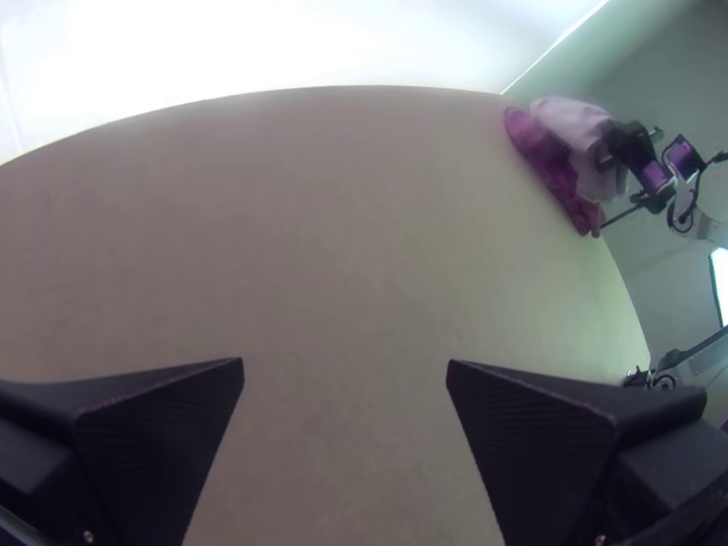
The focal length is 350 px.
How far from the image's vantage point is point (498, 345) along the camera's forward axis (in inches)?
14.33

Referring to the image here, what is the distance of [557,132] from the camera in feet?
1.755

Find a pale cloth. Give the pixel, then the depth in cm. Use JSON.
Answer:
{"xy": [576, 127], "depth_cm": 49.1}

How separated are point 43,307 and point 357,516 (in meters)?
0.281

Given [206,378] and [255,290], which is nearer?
[206,378]

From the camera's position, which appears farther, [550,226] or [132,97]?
[550,226]

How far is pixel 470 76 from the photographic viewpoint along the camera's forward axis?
81.8 centimetres

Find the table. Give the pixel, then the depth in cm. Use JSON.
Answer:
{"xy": [337, 233], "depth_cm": 31.2}

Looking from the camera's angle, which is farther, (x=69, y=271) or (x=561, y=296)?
(x=561, y=296)

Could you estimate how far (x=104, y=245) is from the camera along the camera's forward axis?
20.6 cm

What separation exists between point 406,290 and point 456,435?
14.6cm

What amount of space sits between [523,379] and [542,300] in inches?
16.92

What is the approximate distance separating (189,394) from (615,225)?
7.037 feet

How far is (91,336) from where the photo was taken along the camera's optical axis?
0.181 m

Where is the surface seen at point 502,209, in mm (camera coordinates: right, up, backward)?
(200, 91, -472)

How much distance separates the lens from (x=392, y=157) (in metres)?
0.393

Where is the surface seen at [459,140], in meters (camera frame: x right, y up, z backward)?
(0.147, 0.202, -0.492)

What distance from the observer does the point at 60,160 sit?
0.203 metres

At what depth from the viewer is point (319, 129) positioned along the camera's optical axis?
0.355m

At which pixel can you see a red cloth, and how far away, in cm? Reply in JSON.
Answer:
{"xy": [540, 157], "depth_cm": 58.8}
